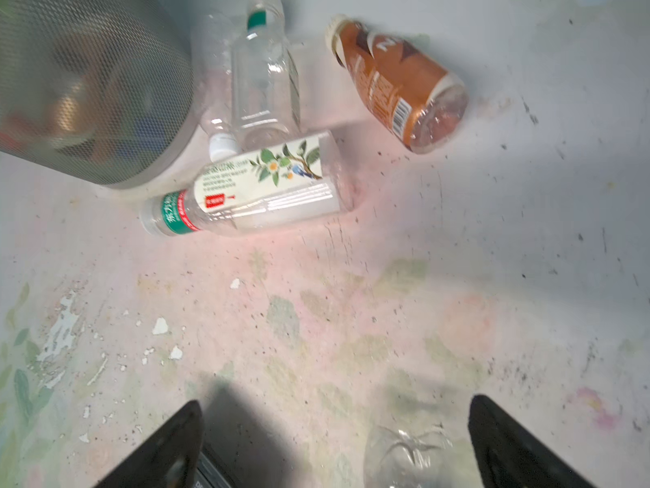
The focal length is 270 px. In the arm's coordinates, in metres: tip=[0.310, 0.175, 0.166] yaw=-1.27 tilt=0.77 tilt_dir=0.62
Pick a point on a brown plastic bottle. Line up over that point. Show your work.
Brown plastic bottle: pixel (412, 94)
Spot straight below the gripper: (382, 364)
Gap right in the image ~ 0.040 m
Gap up in the image ~ 0.186 m
Image right, in the arm's axes = (cos(yaw), sin(yaw)) = (cos(-1.27), sin(-1.27)) = (0.296, -0.955)
Image up, in the arm's axes = (-sin(yaw), cos(yaw)) = (0.955, 0.296)
Move = gap right * image right + gap up * image up = 0.040 * (0.296, -0.955) + 0.186 * (0.955, 0.296) = (0.189, 0.017) m
Goal = tip + move = (0.310, 0.175) + (0.189, 0.017) = (0.499, 0.192) m
Length of the move = sqrt(0.189**2 + 0.017**2) = 0.190 m
Lined up already (within 0.02 m)? 0.190 >= 0.02, so no
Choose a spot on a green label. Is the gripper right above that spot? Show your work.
Green label: pixel (173, 214)
Spot straight below the gripper: (382, 364)
Gap right in the image ~ -0.185 m
Gap up in the image ~ 0.129 m
Image right, in the arm's axes = (cos(yaw), sin(yaw)) = (cos(-1.27), sin(-1.27)) = (0.296, -0.955)
Image up, in the arm's axes = (-sin(yaw), cos(yaw)) = (0.955, 0.296)
Move = gap right * image right + gap up * image up = -0.185 * (0.296, -0.955) + 0.129 * (0.955, 0.296) = (0.068, 0.215) m
Goal = tip + move = (0.310, 0.175) + (0.068, 0.215) = (0.378, 0.390) m
Length of the move = sqrt(0.068**2 + 0.215**2) = 0.225 m
Lined up (within 0.02 m)? 0.225 >= 0.02, so no
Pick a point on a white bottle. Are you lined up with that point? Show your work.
White bottle: pixel (265, 80)
Spot straight below the gripper: (382, 364)
Gap right in the image ~ -0.090 m
Gap up in the image ~ 0.241 m
Image right, in the arm's axes = (cos(yaw), sin(yaw)) = (cos(-1.27), sin(-1.27)) = (0.296, -0.955)
Image up, in the arm's axes = (-sin(yaw), cos(yaw)) = (0.955, 0.296)
Move = gap right * image right + gap up * image up = -0.090 * (0.296, -0.955) + 0.241 * (0.955, 0.296) = (0.204, 0.157) m
Goal = tip + move = (0.310, 0.175) + (0.204, 0.157) = (0.514, 0.332) m
Length of the move = sqrt(0.204**2 + 0.157**2) = 0.257 m
Lined up (within 0.02 m)? 0.257 >= 0.02, so no
